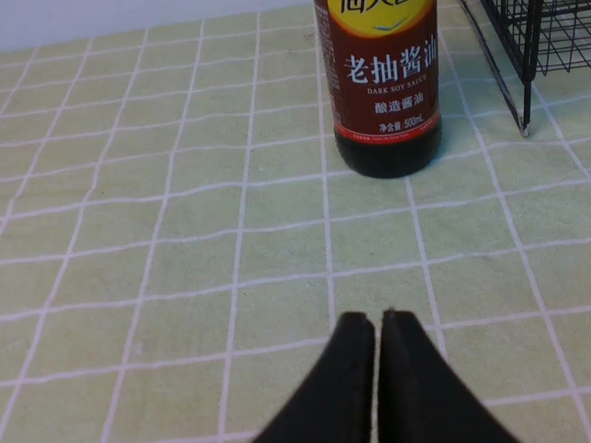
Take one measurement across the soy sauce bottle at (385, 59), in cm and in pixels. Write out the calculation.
Real size ≈ 6.0 cm
Edge pixels: (323, 62), (438, 58)
Apparent size = √((438 − 323)² + (62 − 58)²) = 115 px
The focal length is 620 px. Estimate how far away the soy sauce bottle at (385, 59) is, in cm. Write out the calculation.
Distance from the camera = focal length × real size ÷ apparent size = 620 × 6.0 ÷ 115 = 32.3 cm
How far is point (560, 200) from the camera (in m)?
0.336
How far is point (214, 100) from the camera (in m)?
0.448
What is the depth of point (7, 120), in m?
0.452
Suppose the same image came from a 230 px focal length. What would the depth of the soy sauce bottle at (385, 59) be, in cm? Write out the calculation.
Distance from the camera = focal length × real size ÷ apparent size = 230 × 6.0 ÷ 115 = 12.0 cm
